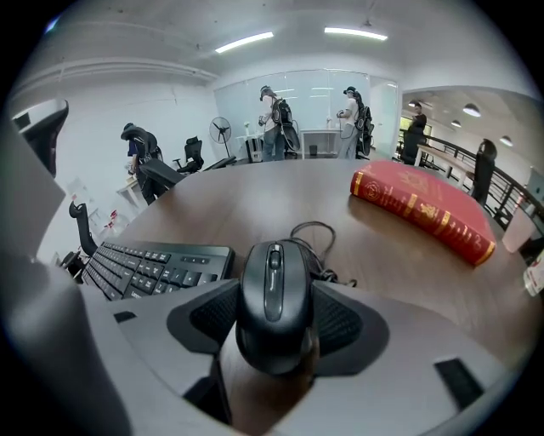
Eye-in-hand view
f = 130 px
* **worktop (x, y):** (255, 199)
